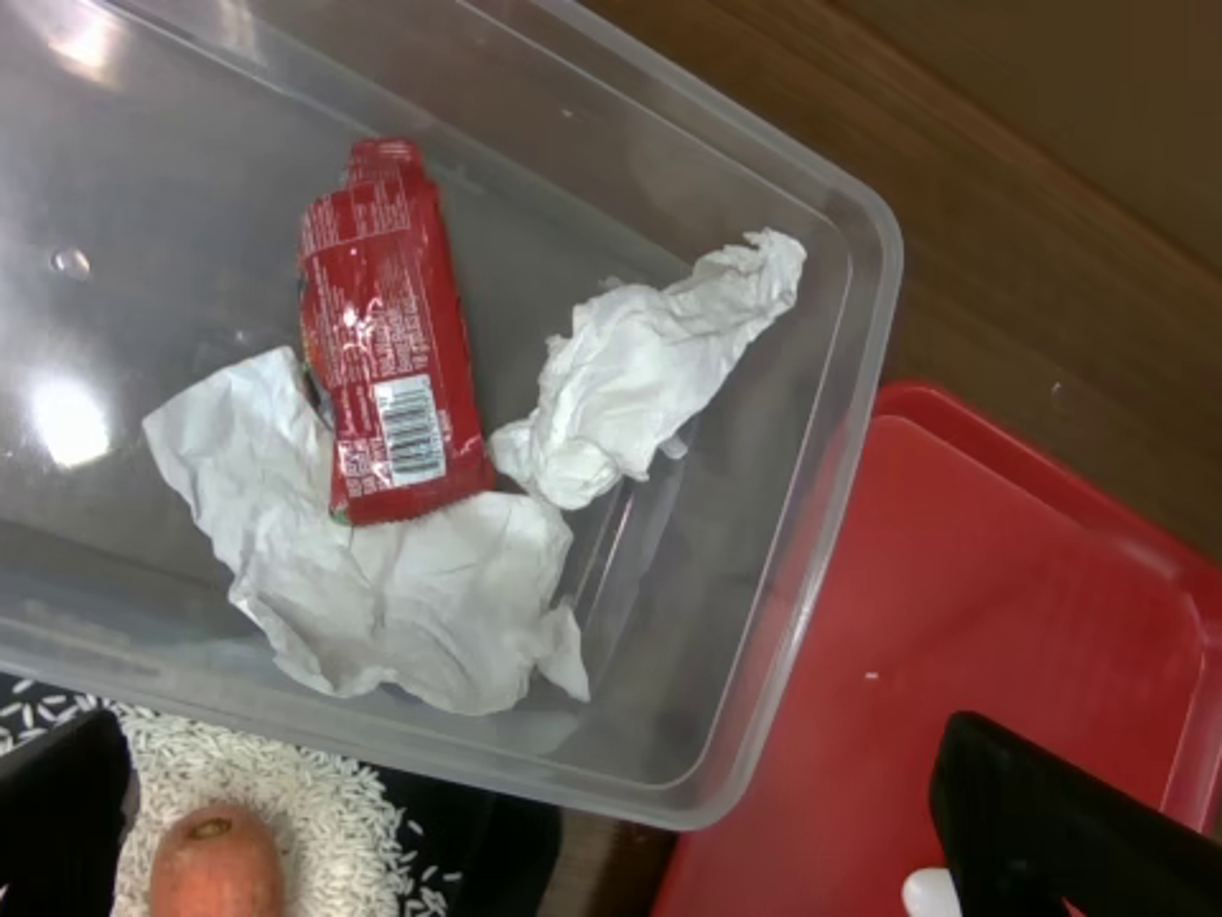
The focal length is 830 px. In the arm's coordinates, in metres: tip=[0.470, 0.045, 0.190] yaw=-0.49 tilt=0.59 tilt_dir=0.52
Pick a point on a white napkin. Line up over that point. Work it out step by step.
White napkin: pixel (403, 602)
Where the gripper would land: (348, 591)
Offset right in the picture: about 0.018 m
Offset up in the picture: about -0.005 m
Picture right, in the arm's axes = (cos(yaw), sin(yaw)) = (cos(-0.49), sin(-0.49)) = (0.882, -0.471)
Picture up, in the arm's axes = (-sin(yaw), cos(yaw)) = (0.471, 0.882)
Move = offset right * picture right + offset up * picture up = 0.018 * (0.882, -0.471) + (-0.005) * (0.471, 0.882) = (0.014, -0.013) m
New position = tip + move = (0.470, 0.045) + (0.014, -0.013) = (0.484, 0.032) m
Distance to move = sqrt(0.014^2 + (-0.013)^2) = 0.019 m
Lined up already (within 0.02 m)? 0.019 < 0.02, so yes
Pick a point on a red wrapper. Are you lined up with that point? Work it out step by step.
Red wrapper: pixel (380, 319)
Where the gripper would land: (348, 591)
Offset right in the picture: about 0.008 m
Offset up in the picture: about 0.081 m
Picture right, in the arm's axes = (cos(yaw), sin(yaw)) = (cos(-0.49), sin(-0.49)) = (0.882, -0.471)
Picture up, in the arm's axes = (-sin(yaw), cos(yaw)) = (0.471, 0.882)
Move = offset right * picture right + offset up * picture up = 0.008 * (0.882, -0.471) + 0.081 * (0.471, 0.882) = (0.045, 0.068) m
New position = tip + move = (0.470, 0.045) + (0.045, 0.068) = (0.515, 0.113) m
Distance to move = sqrt(0.045^2 + 0.068^2) = 0.082 m
Lined up (within 0.02 m)? 0.082 >= 0.02, so no
